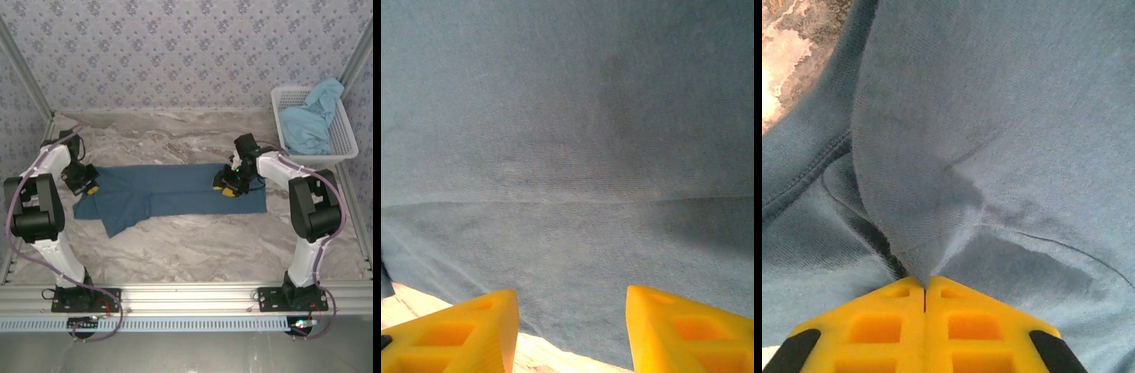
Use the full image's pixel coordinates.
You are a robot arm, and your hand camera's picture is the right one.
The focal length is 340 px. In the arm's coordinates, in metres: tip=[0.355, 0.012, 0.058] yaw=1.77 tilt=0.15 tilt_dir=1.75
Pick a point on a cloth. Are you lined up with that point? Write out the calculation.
Cloth: at (924, 179)
Spot straight below the gripper: (909, 224)
Offset right in the picture ≈ 0.005 m
Offset up in the picture ≈ 0.023 m
Picture right, in the arm's axes = (cos(yaw), sin(yaw)) = (cos(1.77), sin(1.77)) = (-0.198, 0.980)
Picture up, in the arm's axes = (-sin(yaw), cos(yaw)) = (-0.980, -0.198)
Move = offset right * picture right + offset up * picture up = 0.005 * (-0.198, 0.980) + 0.023 * (-0.980, -0.198) = (-0.024, 0.000) m
Target = tip + move = (0.355, 0.012) + (-0.024, 0.000) = (0.331, 0.012) m
Distance to move = sqrt((-0.024)^2 + 0.000^2) = 0.024 m
Lined up (within 0.02 m)? 0.024 >= 0.02, so no
